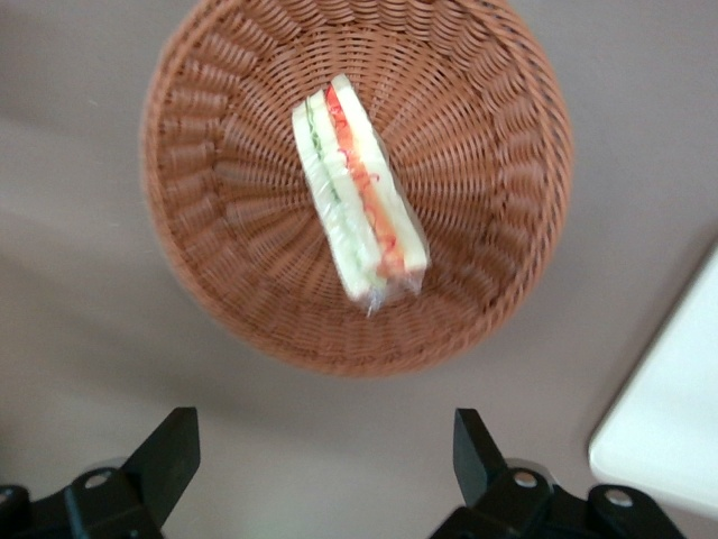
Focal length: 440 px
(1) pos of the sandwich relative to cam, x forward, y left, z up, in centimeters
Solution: (25.7, 0.4, 5.0)
